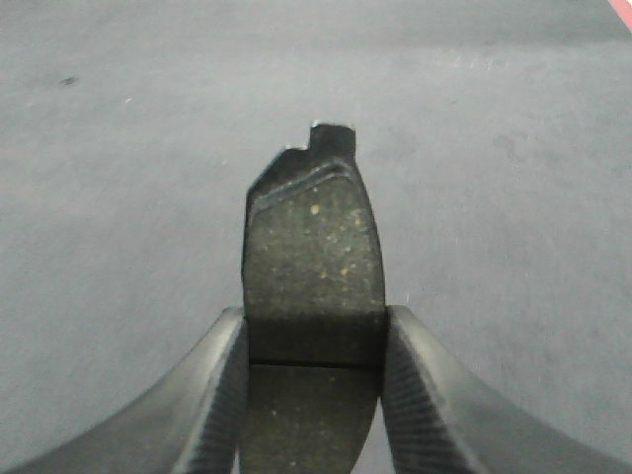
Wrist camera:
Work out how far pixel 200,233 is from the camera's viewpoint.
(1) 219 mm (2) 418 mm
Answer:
(2)
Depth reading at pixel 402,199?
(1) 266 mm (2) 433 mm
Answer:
(2)
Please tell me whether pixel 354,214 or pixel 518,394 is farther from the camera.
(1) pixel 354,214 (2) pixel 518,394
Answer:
(2)
